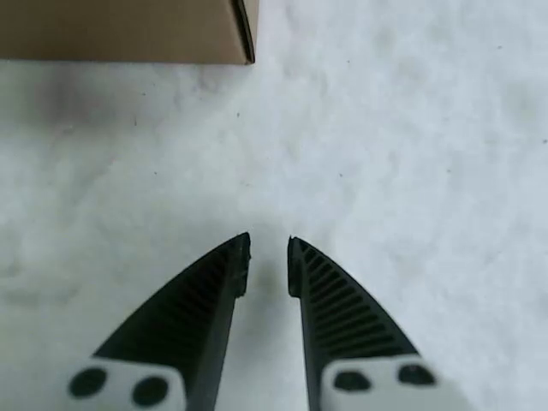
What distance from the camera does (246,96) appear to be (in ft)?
0.570

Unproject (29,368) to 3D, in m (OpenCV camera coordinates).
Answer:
(-0.110, 0.071, 0.168)

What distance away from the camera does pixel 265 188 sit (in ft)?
0.554

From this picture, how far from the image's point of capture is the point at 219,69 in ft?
0.576

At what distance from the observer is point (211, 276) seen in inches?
4.42

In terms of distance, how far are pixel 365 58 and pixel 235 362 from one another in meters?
0.143

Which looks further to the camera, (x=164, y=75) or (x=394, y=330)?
(x=164, y=75)

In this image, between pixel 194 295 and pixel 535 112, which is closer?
pixel 194 295

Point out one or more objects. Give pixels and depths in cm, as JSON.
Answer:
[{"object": "box", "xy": [120, 29], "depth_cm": 14.8}]

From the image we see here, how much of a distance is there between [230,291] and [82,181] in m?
0.103

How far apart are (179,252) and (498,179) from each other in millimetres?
139

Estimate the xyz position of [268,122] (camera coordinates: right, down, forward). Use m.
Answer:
(-0.006, -0.037, 0.172)

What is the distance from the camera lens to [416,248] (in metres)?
0.161

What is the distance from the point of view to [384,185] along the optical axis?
16.5cm

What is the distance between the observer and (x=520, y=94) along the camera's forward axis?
0.540 feet

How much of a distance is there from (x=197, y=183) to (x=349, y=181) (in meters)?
0.067

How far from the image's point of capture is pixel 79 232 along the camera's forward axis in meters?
0.172
